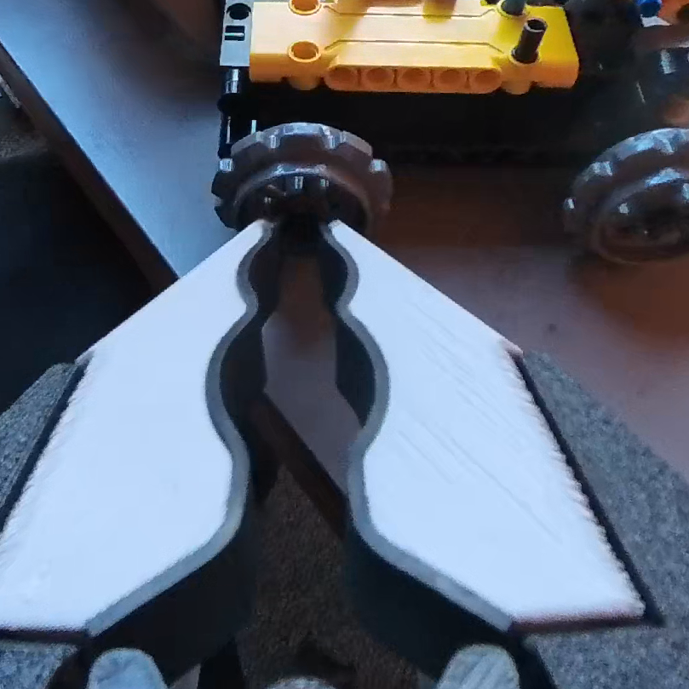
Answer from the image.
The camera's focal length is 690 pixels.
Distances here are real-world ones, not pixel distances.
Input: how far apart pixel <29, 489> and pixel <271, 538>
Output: Around 75.3 centimetres.
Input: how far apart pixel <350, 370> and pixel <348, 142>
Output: Around 5.4 centimetres.
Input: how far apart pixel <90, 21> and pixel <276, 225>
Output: Around 12.2 centimetres.
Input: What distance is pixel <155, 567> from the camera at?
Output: Around 6.9 centimetres.
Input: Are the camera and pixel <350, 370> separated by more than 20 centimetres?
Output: Nope.
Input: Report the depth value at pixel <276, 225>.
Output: Around 13.6 centimetres.
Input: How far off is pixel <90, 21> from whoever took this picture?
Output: Around 20.3 centimetres.
